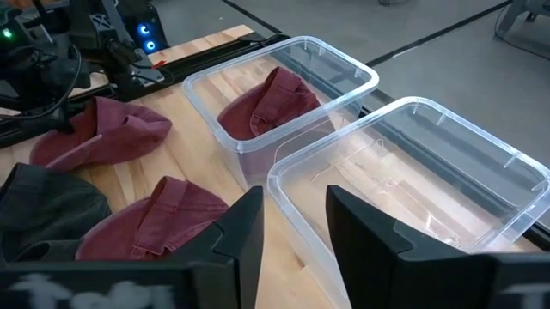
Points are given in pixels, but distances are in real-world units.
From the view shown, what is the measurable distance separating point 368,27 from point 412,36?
444 mm

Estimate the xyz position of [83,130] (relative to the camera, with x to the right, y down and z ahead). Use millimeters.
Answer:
(-347, -42, 506)

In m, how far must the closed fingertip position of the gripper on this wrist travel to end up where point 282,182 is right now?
0.195

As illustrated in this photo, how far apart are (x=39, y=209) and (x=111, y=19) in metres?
0.376

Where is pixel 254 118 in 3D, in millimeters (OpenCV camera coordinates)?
(-33, -61, 488)

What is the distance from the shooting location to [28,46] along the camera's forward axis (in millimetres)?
410

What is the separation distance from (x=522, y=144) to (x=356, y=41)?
1.600 metres

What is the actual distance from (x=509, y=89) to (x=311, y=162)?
8.189ft

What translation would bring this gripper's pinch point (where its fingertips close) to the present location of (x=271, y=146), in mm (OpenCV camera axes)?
(-13, -27, 237)

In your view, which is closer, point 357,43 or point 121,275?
point 121,275

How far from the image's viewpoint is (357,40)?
270.1 centimetres

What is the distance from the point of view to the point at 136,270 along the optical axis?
1.33 inches

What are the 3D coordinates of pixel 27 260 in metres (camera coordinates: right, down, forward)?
(-0.303, 0.132, 0.341)

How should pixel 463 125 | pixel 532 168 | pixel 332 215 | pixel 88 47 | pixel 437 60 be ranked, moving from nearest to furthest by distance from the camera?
pixel 332 215, pixel 532 168, pixel 463 125, pixel 88 47, pixel 437 60

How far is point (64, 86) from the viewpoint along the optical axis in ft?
1.502

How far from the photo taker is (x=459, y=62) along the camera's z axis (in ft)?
7.769

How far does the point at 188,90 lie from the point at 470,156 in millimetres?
390

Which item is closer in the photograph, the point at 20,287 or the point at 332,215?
the point at 20,287

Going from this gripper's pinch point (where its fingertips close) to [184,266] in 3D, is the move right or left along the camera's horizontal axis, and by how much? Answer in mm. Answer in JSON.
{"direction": "left", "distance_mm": 22}

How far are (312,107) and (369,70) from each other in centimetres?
10.6

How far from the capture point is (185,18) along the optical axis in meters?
3.181

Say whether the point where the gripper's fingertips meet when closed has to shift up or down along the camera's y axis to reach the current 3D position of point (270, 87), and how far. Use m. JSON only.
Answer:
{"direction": "up", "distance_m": 0.125}

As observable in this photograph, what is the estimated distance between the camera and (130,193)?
466mm

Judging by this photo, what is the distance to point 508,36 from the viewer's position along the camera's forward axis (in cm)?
259.9

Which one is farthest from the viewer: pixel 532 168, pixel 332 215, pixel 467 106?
pixel 467 106

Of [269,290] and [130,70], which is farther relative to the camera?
[130,70]

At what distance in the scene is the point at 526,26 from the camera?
106.18 inches
